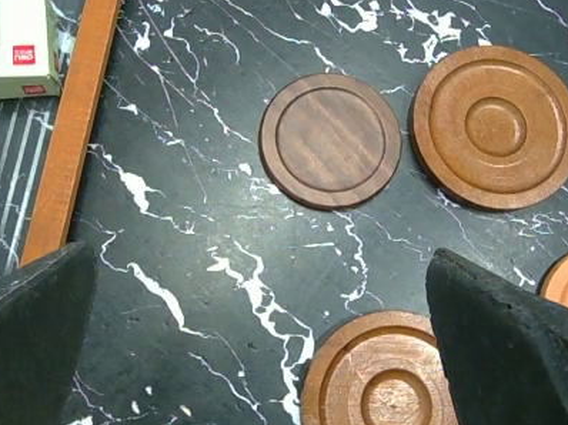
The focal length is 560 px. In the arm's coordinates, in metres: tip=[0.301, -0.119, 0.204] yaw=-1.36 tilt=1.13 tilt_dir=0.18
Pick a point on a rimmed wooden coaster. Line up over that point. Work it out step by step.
Rimmed wooden coaster: pixel (495, 117)
Going straight down, the gripper lands at: (243, 306)
Offset right in the image ≈ 0.160 m
Offset up in the image ≈ 0.119 m
Image right, in the arm's axes = (cos(yaw), sin(yaw)) = (cos(-1.36), sin(-1.36)) = (0.209, -0.978)
Image up, in the arm's axes = (-sin(yaw), cos(yaw)) = (0.978, 0.209)
Move = offset right × image right + offset up × image up = 0.160 × (0.209, -0.978) + 0.119 × (0.978, 0.209) = (0.150, -0.132) m
Target = tip + move = (0.301, -0.119) + (0.150, -0.132) = (0.451, -0.251) m
Distance to move = √(0.150² + (-0.132)²) = 0.200 m
Lined up to begin with (within 0.02 m)? 0.200 ≥ 0.02, so no
